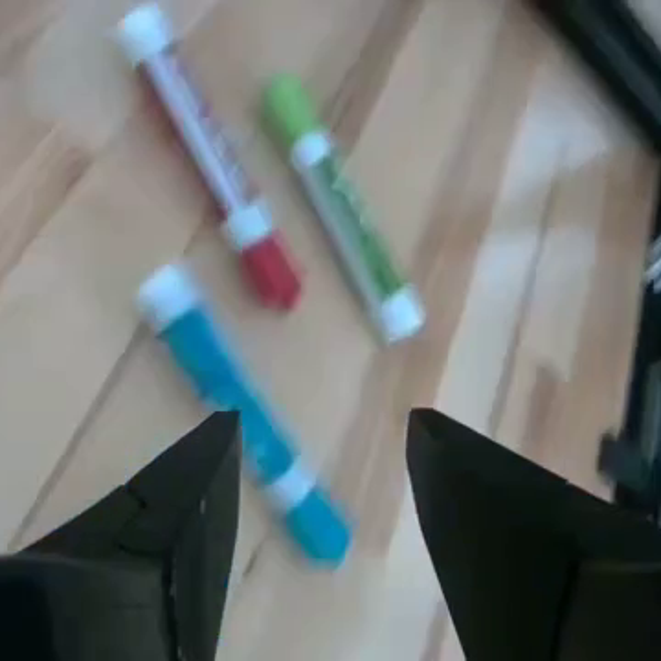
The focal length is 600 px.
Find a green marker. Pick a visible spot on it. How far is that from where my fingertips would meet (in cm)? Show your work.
Where the fingertips would meet: pixel (330, 440), depth: about 11.0 cm
Green marker: pixel (392, 302), depth: about 25.4 cm
Ahead = object depth - fingertip depth = 25.4 - 11.0 = 14.4 cm
Right of the fingertips: about 4.0 cm
Down from the fingertips: about -3.4 cm
Total distance = sqrt(ahead^2 + right^2 + down^2) = sqrt(14.4^2 + 4.0^2 + (-3.4)^2) = 15.3 cm
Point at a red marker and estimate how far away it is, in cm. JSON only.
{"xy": [144, 30], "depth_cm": 21.4}
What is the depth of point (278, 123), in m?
0.253
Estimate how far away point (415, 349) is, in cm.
27.6
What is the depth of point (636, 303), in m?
0.390
